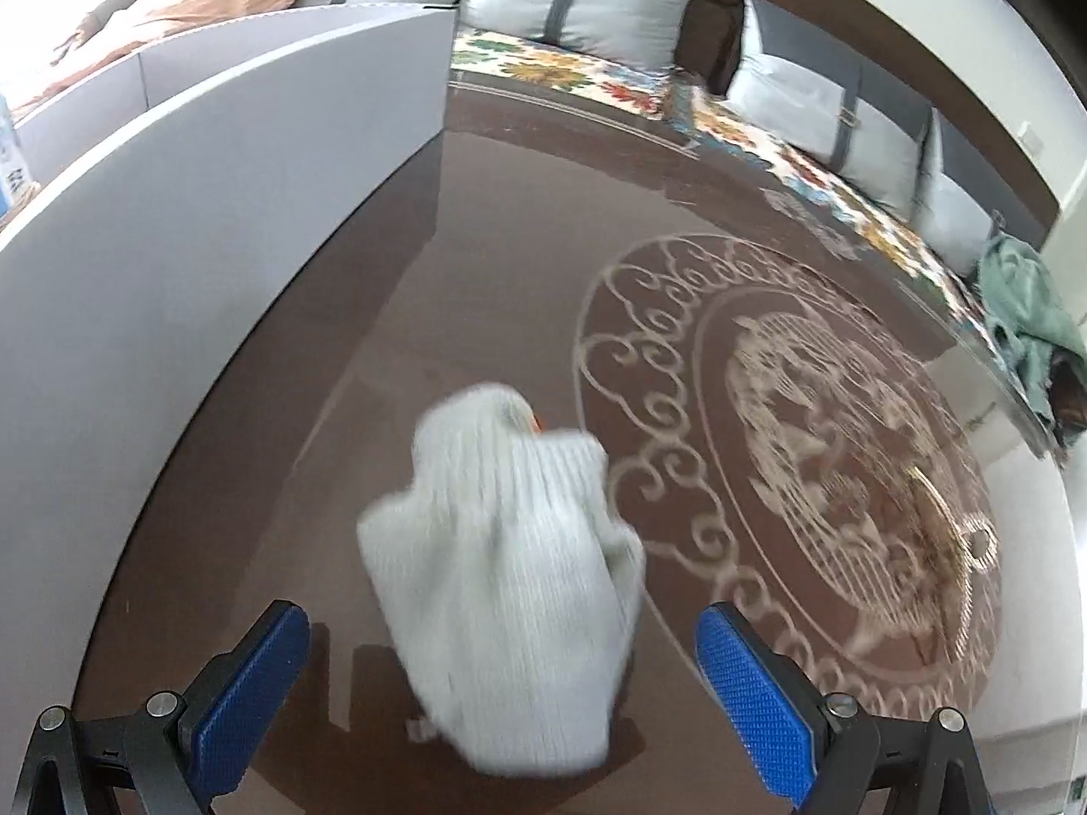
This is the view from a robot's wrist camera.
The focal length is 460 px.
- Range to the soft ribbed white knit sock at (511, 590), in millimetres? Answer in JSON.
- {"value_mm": 99}
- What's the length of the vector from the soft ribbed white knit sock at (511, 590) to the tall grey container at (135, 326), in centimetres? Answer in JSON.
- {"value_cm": 13.2}
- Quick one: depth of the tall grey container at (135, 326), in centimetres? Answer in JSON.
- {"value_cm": 10.3}
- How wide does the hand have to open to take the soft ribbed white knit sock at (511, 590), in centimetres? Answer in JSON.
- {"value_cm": 6.6}
